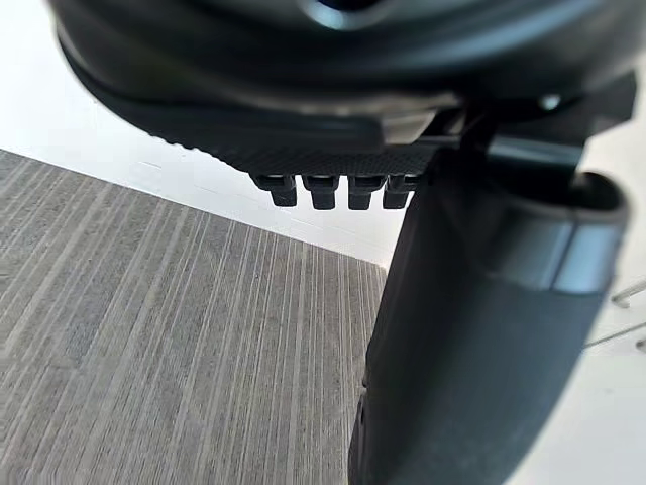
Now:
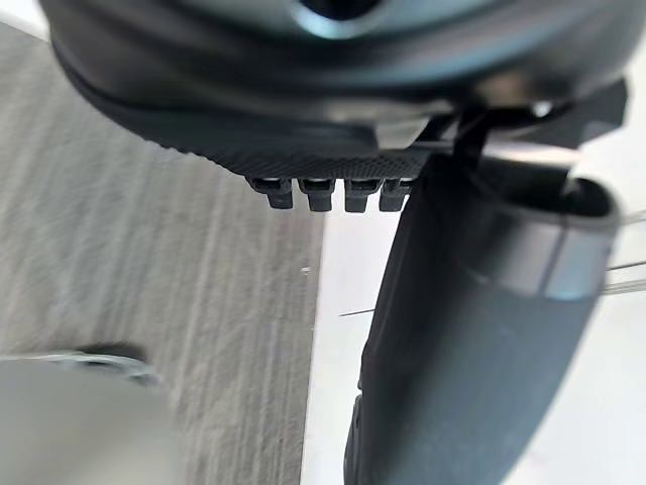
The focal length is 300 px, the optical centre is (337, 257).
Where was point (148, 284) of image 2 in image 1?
[253, 385]
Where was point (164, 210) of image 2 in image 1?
[259, 315]
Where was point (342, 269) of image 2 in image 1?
hidden
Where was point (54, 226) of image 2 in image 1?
[178, 339]
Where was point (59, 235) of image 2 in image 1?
[182, 347]
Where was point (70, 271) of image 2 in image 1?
[191, 378]
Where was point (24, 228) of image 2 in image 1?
[156, 343]
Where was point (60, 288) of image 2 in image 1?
[183, 396]
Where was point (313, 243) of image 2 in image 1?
hidden
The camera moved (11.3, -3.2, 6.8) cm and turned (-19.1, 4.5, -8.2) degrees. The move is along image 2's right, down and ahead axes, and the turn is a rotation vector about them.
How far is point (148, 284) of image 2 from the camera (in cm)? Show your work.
Match in image 1: (253, 385)
Lens distortion: small
Without the rotation = (253, 385) rotated by (19.1, -4.5, 8.2) degrees = (224, 266)
Shift in x = 224 - 148 = 76 px
Pixels from centre = 224 - 337 = -113 px
Depth = (focal length * move right - pixels from centre * move ahead) / shift = (300 * 11.3 - (-113) * 6.8) / 76 = (3390 - (-768.4)) / 76 = 4158.4 / 76 = 54.7 cm
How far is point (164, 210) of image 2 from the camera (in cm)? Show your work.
Match in image 1: (259, 315)
Lens distortion: small
Without the rotation = (259, 315) rotated by (19.1, -4.5, 8.2) degrees = (233, 201)
Shift in x = 233 - 164 = 69 px
Pixels from centre = 233 - 337 = -104 px
Depth = (focal length * move right - pixels from centre * move ahead) / shift = (300 * 11.3 - (-104) * 6.8) / 69 = (3390 - (-707.2)) / 69 = 4097.2 / 69 = 59.4 cm
